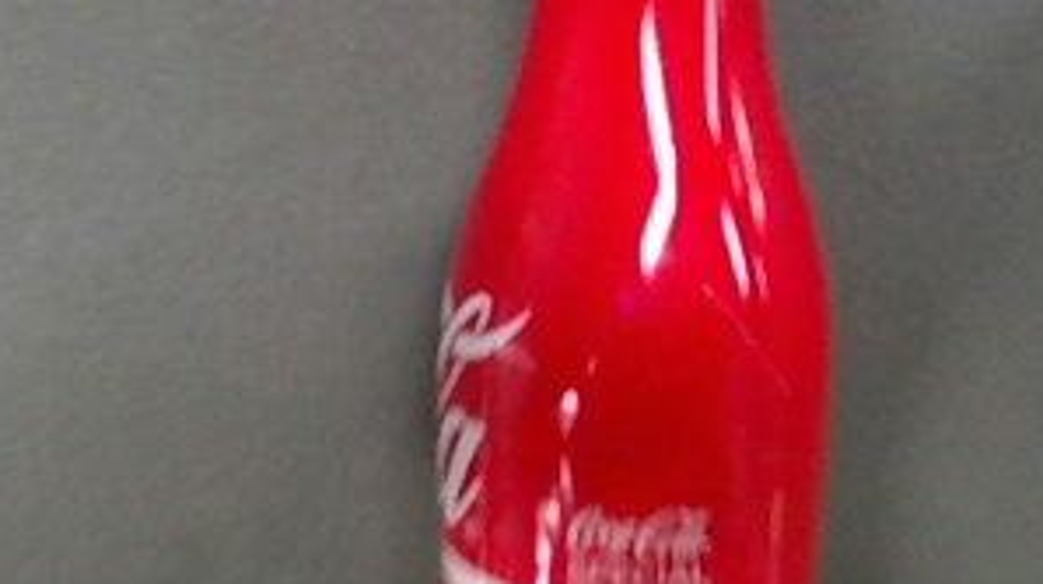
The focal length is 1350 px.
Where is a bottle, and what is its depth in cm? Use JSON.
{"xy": [635, 351], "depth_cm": 16.0}
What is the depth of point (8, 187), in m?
0.199
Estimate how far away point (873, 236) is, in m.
0.203
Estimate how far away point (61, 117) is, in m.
0.197
